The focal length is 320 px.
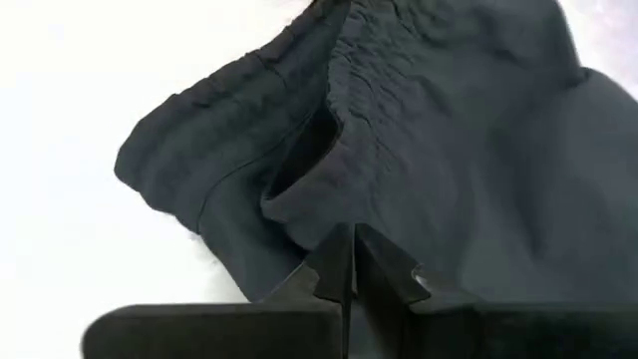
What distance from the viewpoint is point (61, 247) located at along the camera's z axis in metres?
0.156

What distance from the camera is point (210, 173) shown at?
0.167 meters

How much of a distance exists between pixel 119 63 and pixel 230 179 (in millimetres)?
91

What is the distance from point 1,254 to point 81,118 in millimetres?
73

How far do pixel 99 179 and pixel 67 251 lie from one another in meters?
0.038

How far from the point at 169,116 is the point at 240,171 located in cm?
4.6

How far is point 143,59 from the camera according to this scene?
0.591 feet

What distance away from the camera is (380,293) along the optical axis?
0.238 ft

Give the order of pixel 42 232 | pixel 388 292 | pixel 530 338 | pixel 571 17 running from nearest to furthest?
1. pixel 530 338
2. pixel 388 292
3. pixel 42 232
4. pixel 571 17

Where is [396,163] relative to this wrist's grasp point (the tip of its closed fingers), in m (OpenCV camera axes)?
(0.032, -0.030, 0.074)

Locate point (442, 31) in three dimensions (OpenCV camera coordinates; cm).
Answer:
(7.2, -9.0, 19.1)

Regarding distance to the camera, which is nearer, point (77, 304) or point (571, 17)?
point (77, 304)

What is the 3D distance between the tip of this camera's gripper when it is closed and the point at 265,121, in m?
0.095

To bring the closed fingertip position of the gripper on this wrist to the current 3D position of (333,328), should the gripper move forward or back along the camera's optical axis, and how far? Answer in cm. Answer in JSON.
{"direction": "back", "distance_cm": 7.4}

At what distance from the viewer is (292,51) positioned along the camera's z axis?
181mm

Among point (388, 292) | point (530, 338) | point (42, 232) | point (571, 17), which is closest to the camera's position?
point (530, 338)

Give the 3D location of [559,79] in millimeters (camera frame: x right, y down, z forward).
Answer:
(148, -64, 199)

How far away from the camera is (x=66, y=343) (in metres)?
0.152

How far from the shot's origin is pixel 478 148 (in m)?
0.197

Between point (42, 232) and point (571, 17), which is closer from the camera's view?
point (42, 232)

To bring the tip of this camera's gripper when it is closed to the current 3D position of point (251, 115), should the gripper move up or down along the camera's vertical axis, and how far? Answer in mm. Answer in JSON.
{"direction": "up", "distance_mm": 55}

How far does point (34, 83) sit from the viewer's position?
0.532ft

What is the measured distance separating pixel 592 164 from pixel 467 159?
3.00 inches

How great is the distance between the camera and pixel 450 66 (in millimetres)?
194

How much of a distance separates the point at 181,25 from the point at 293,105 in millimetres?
84

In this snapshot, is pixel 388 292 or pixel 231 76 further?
pixel 231 76

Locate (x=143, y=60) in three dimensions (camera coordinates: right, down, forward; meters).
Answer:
(-0.101, -0.069, 0.180)
